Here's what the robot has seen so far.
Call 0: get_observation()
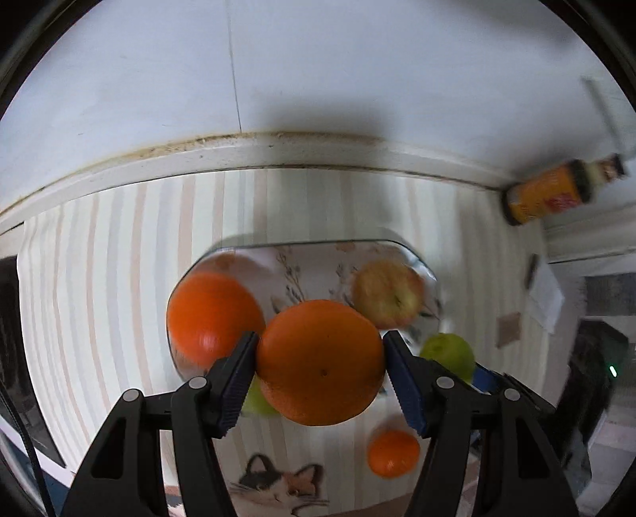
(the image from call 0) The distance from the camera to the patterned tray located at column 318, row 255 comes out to 22.7 cm.
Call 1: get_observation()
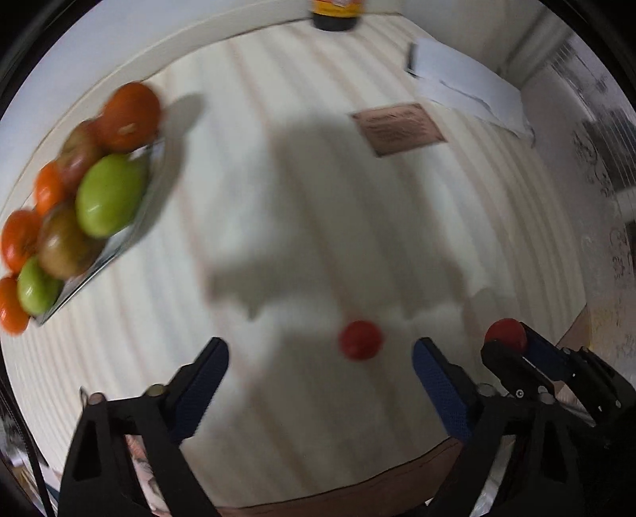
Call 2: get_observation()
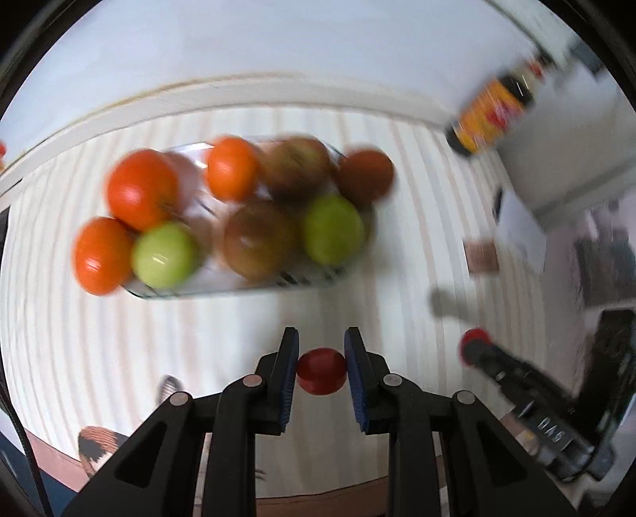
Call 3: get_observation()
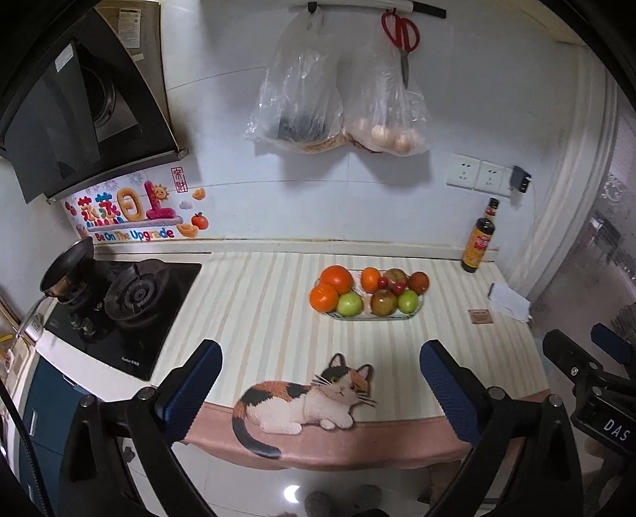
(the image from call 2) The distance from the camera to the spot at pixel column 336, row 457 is 20.2 cm.
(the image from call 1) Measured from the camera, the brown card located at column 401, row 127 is 16.9 cm away.
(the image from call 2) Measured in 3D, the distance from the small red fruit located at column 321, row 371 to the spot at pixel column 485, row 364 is 14.3 cm.
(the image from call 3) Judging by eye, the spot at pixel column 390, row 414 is 39.2 cm from the camera.
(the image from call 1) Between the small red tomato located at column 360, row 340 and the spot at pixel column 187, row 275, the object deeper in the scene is the spot at pixel column 187, row 275.
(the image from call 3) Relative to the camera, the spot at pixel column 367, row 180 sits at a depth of 57.1 cm.
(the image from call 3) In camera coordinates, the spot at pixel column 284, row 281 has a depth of 64.7 cm.
